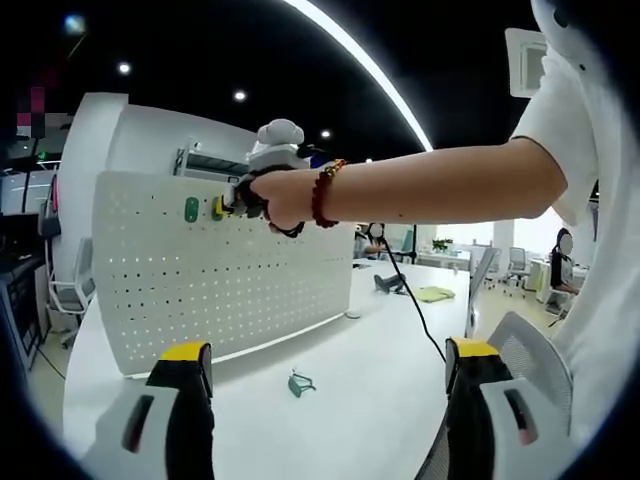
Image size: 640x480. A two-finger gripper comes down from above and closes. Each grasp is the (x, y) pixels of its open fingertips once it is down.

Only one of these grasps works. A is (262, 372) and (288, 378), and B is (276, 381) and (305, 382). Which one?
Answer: B

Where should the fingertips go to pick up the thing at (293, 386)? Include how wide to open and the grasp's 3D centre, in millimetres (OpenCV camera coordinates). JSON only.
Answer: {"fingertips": [[279, 388], [306, 385]], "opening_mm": 52, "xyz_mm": [-60, 261, 322]}

